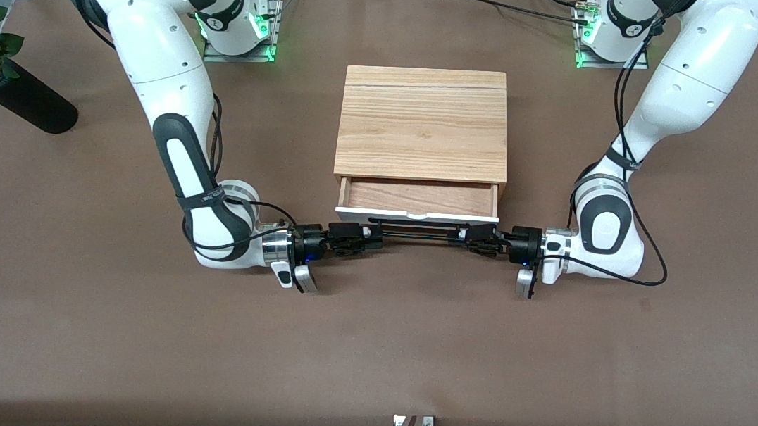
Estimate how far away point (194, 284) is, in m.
1.07
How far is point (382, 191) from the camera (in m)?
1.00
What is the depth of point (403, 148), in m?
0.94
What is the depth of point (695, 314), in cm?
104.0
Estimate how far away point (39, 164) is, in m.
1.16
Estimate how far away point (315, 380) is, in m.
1.00
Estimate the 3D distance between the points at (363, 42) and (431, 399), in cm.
93.7
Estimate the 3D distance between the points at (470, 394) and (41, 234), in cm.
108.1
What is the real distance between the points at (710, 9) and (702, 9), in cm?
1.7
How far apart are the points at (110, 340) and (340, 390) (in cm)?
52.9
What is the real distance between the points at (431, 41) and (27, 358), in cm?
122.7
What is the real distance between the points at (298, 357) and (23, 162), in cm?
87.9
